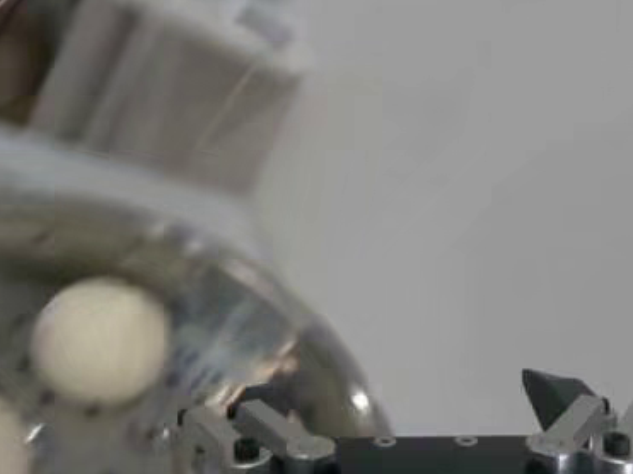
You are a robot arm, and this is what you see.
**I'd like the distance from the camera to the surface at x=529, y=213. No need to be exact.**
The camera is 53 cm from the surface at x=529, y=213.

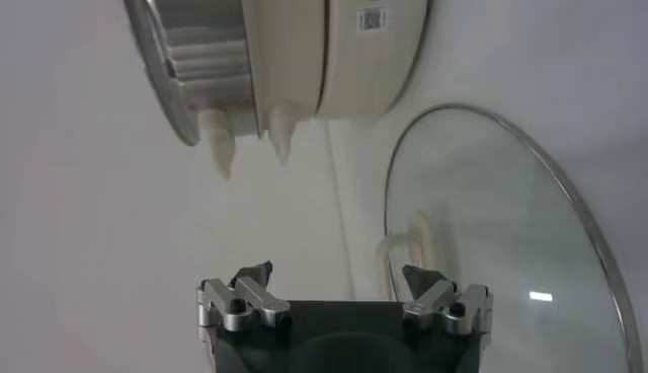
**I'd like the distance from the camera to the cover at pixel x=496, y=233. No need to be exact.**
The camera is 24 cm from the cover at pixel x=496, y=233.

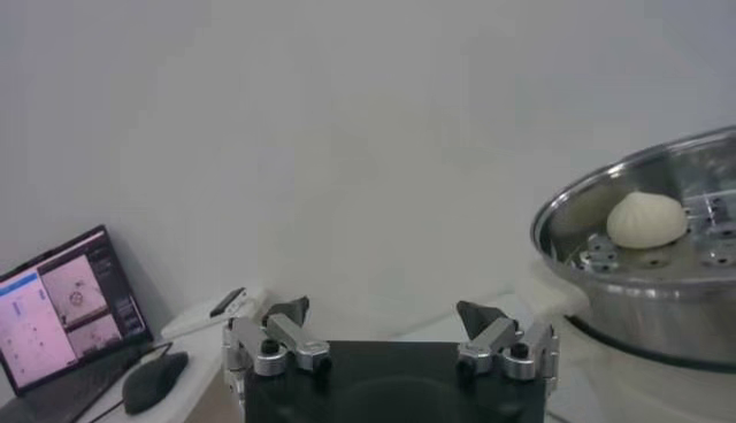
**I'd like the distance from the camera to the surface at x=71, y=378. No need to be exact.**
The camera is 75 cm from the surface at x=71, y=378.

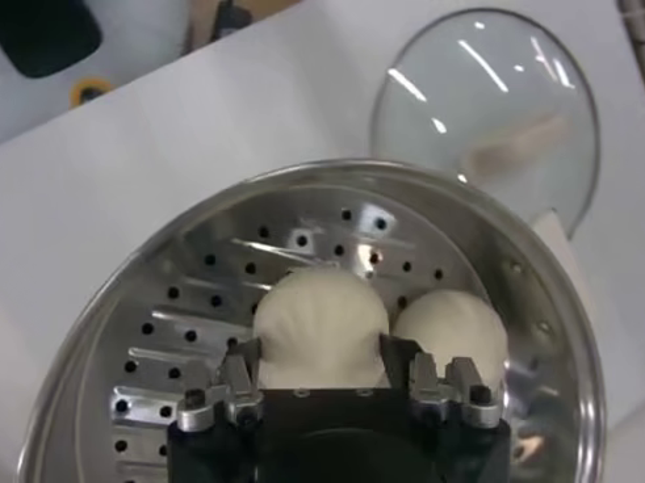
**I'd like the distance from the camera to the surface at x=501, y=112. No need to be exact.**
The camera is 48 cm from the surface at x=501, y=112.

